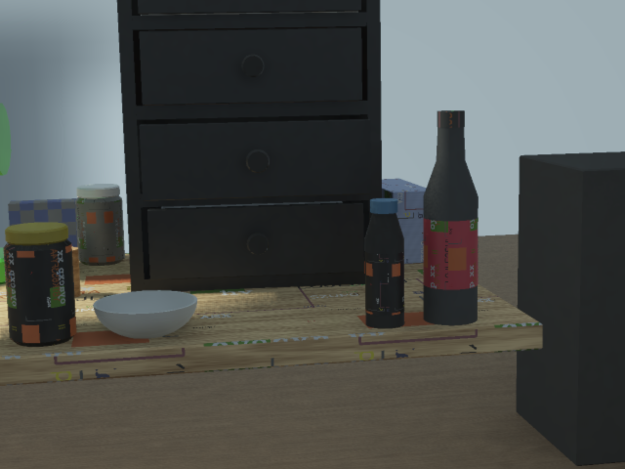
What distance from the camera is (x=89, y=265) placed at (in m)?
1.52

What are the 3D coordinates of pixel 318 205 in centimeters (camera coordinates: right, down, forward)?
(0.8, -3.7, 132.0)

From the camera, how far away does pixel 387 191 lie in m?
1.49

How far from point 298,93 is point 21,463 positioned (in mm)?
1810

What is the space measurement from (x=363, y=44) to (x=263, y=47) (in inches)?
5.41

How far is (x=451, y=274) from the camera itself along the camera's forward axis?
3.689 ft

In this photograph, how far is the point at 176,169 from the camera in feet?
4.03

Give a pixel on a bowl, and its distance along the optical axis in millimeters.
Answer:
[145,320], 1071 millimeters

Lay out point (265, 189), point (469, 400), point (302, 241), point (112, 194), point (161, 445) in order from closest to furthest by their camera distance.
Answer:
point (265, 189) < point (302, 241) < point (112, 194) < point (161, 445) < point (469, 400)

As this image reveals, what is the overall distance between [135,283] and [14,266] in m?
0.28

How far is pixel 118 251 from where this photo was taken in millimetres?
1521

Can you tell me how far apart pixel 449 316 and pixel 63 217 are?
2.88 m

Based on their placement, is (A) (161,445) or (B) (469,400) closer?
(A) (161,445)

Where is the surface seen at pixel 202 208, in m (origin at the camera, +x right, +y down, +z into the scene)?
(-0.138, -0.033, 1.307)

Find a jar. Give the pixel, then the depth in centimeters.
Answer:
(100, 224), 149.9 centimeters

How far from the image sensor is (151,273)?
51.73 inches

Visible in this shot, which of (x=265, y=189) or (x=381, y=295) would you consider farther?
(x=265, y=189)

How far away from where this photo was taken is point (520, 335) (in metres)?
1.14

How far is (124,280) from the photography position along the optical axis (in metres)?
1.40
